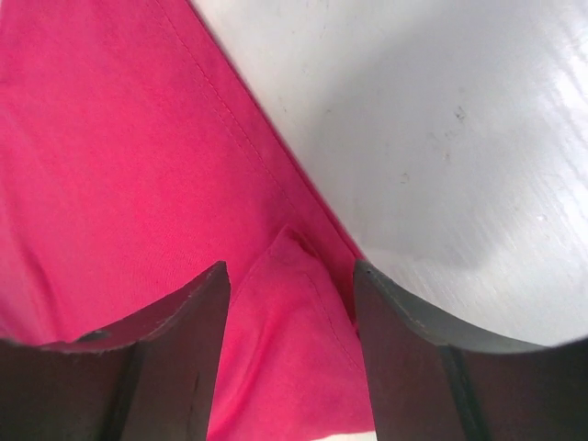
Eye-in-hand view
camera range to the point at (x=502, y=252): 5.3 in
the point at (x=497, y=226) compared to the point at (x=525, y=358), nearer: The point at (x=525, y=358)
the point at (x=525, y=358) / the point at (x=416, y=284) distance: 4.6 in
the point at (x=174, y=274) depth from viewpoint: 8.9 in
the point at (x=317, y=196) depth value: 6.2 in
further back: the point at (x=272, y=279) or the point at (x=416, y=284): The point at (x=272, y=279)
